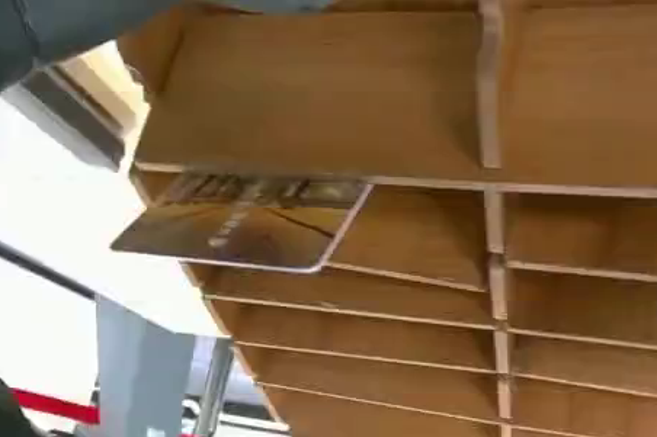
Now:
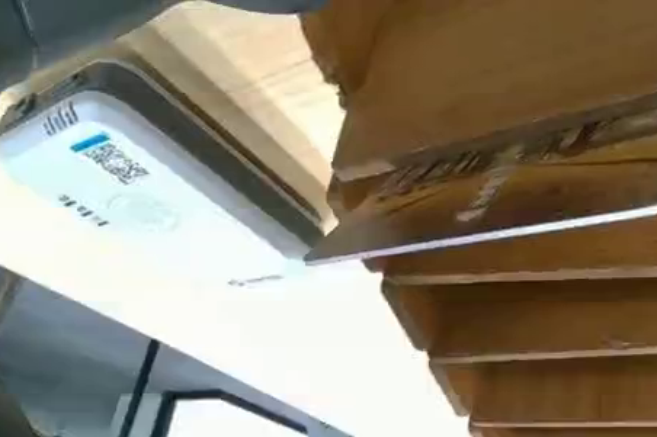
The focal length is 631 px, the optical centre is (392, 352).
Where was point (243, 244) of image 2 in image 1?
[41, 148]
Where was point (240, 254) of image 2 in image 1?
[37, 156]
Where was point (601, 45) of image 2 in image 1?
[319, 126]
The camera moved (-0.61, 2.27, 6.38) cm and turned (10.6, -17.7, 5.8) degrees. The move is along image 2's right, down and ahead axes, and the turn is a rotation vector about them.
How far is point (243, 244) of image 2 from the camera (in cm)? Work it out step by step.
In image 1: (41, 148)
Lens distortion: small
With the camera's turn undone = (41, 148) rotated by (-10.6, 17.7, -5.8) degrees = (262, 308)
Disparity in y = 308 - 244 = 64 px
Pixels from centre = 308 - 352 = -44 px
Depth = (focal length * move down - pixels from centre * move ahead) / disparity = (631 * 2.27 - (-44) * 6.38) / 64 = (1432.37 - (-280.72)) / 64 = 1713.09 / 64 = 26.8 cm
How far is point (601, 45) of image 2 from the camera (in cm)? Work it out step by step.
In image 1: (319, 126)
Lens distortion: small
With the camera's turn undone = (319, 126) rotated by (-10.6, 17.7, -5.8) degrees = (499, 249)
Disparity in y = 249 - 45 = 204 px
Pixels from centre = 249 - 352 = -103 px
Depth = (focal length * move down - pixels from centre * move ahead) / disparity = (631 * 2.27 - (-103) * 6.38) / 204 = (1432.37 - (-657.14)) / 204 = 2089.51 / 204 = 10.2 cm
